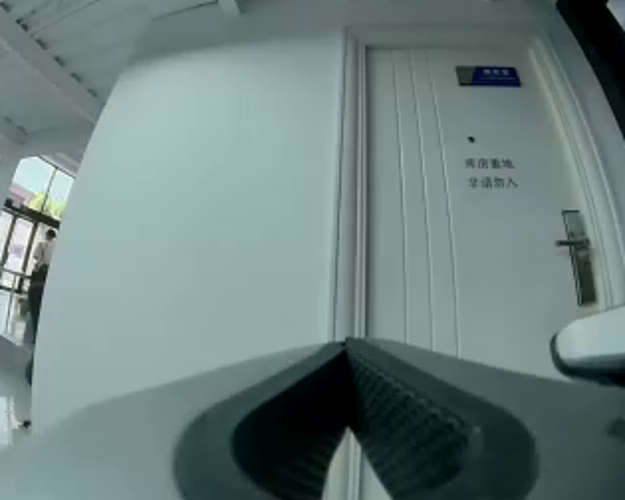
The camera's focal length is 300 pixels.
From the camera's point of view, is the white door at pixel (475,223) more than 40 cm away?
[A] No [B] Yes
[B] Yes
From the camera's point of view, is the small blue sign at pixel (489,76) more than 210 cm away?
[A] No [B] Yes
[A] No
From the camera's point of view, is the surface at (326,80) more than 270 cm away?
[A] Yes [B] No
[B] No
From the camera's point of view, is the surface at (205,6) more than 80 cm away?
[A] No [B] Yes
[B] Yes
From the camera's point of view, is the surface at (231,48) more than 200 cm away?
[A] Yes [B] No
[B] No
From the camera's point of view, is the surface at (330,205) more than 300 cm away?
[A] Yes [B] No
[B] No
